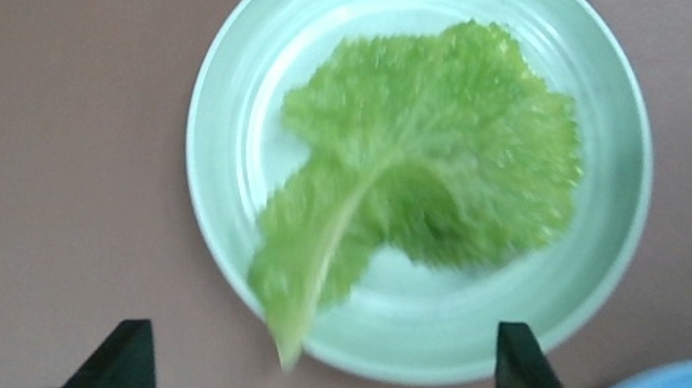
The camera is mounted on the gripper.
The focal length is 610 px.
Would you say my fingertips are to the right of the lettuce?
No.
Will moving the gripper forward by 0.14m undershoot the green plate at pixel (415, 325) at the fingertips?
No.
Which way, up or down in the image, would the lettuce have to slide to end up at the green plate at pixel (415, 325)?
Down.
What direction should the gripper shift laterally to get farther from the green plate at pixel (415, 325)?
Left.
